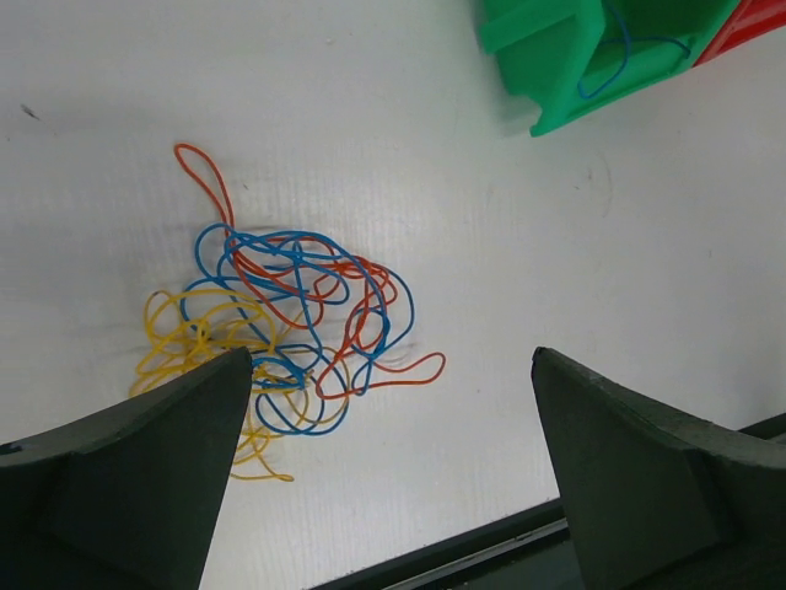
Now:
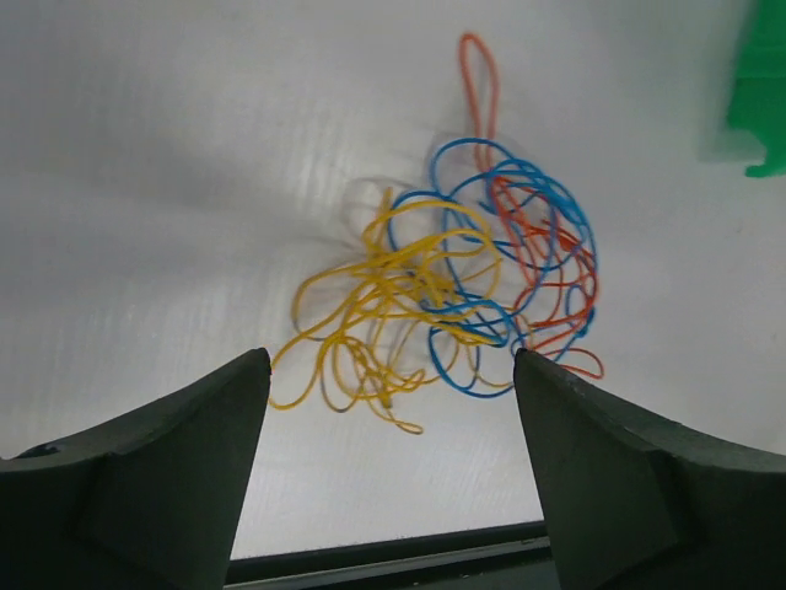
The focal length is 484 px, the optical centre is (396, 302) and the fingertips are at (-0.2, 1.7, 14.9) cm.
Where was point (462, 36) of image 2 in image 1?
[174, 147]
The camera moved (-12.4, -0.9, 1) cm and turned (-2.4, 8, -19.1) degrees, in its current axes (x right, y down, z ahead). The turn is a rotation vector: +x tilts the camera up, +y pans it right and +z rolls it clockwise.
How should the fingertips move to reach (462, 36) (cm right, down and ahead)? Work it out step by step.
In image 1: (174, 147)
Lens distortion: small
Without the rotation = (174, 147) rotated by (2.4, -8, 19.1) degrees = (157, 31)
Disparity in x = 157 - 462 = -305 px
Pixels from centre = 157 - 396 = -239 px
Depth = (focal length · move right - pixels from centre · move ahead) / disparity = (484 · (-12.4) - (-239) · 1) / (-305) = (-6001.6 - (-239)) / (-305) = -5762.6 / (-305) = 18.9 cm
Right of the camera = (x - centre x) · depth / focal length = (462 - 396) · 18.9 / 484 = 2.6 cm
Down from the camera = (y - centre y) · depth / focal length = (36 - 302) · 18.9 / 484 = -10.4 cm
From the fingertips = (right, down, depth) - fingertips = (2.6, -10.4, 18.9) - (-0.2, 1.7, 14.9) = (2.8, -12.1, 4.0) cm
Would closing now pinch that exact spot? no
